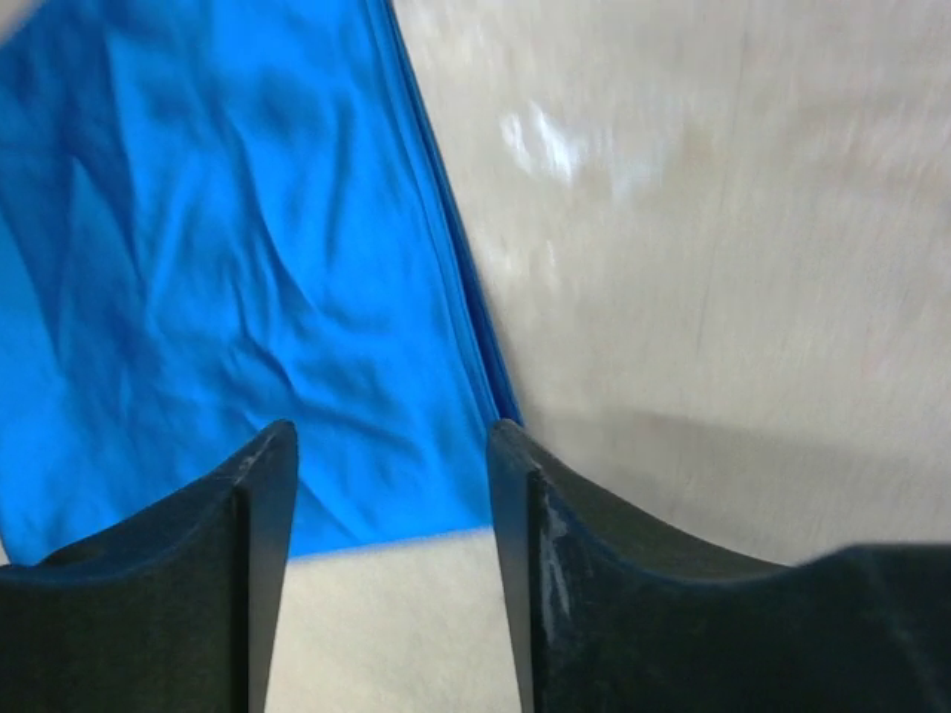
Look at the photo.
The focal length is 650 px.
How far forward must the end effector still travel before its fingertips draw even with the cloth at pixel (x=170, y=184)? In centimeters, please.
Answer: Roughly 12.4 cm.
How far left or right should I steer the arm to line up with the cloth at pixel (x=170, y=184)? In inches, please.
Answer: 3.3 in to the left, roughly.
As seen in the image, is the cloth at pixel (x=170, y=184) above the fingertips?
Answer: Yes.
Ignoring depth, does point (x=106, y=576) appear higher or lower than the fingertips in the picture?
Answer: In the picture, point (x=106, y=576) appears lower than the fingertips.
